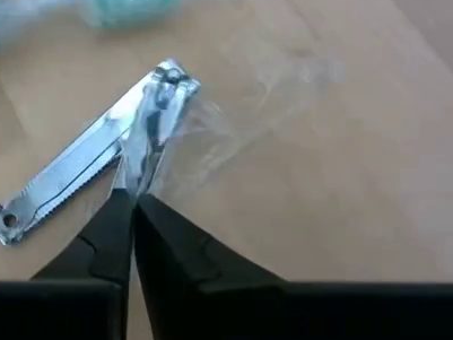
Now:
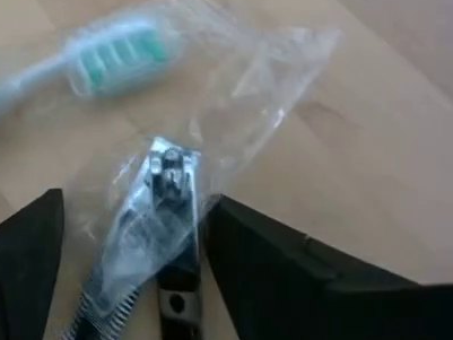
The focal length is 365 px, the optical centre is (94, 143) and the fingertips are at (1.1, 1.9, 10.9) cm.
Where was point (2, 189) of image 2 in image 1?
[11, 97]
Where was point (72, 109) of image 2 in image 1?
[80, 36]
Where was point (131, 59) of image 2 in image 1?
out of view
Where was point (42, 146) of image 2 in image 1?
[50, 65]
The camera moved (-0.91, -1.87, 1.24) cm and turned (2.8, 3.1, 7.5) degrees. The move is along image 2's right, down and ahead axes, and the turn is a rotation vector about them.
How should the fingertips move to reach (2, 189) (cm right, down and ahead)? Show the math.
Same point in image 1: (11, 97)
Lens distortion: small
With the camera's turn undone = (11, 97) rotated by (-2.8, -3.1, -7.5) degrees = (-14, 127)
Disparity in y = 127 - 189 = -62 px
Pixels from centre = 127 - 143 = -16 px
Depth = (focal length * move down - pixels from centre * move ahead) / disparity = (365 * (-1.87) - (-16) * 1.24) / (-62) = (-682.55 - (-19.84)) / (-62) = -662.71 / (-62) = 10.7 cm
Right of the camera = (x - centre x) * depth / focal length = (2 - 94) * 10.7 / 365 = -2.7 cm
Down from the camera = (y - centre y) * depth / focal length = (189 - 143) * 10.7 / 365 = 1.3 cm
Offset = (right, down, depth) - fingertips = (-2.7, 1.3, 10.7) - (1.1, 1.9, 10.9) = (-3.8, -0.6, -0.2) cm
Between the fingers? maybe
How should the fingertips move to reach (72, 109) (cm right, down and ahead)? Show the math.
Same point in image 1: (80, 36)
Lens distortion: small
With the camera's turn undone = (80, 36) rotated by (-2.8, -3.1, -7.5) degrees = (48, 59)
Disparity in y = 59 - 109 = -50 px
Pixels from centre = 59 - 143 = -84 px
Depth = (focal length * move down - pixels from centre * move ahead) / disparity = (365 * (-1.87) - (-84) * 1.24) / (-50) = (-682.55 - (-104.16)) / (-50) = -578.39 / (-50) = 11.6 cm
Right of the camera = (x - centre x) * depth / focal length = (72 - 94) * 11.6 / 365 = -0.7 cm
Down from the camera = (y - centre y) * depth / focal length = (109 - 143) * 11.6 / 365 = -1.1 cm
Offset = (right, down, depth) - fingertips = (-0.7, -1.1, 11.6) - (1.1, 1.9, 10.9) = (-1.8, -3.0, 0.7) cm
Between the fingers? no
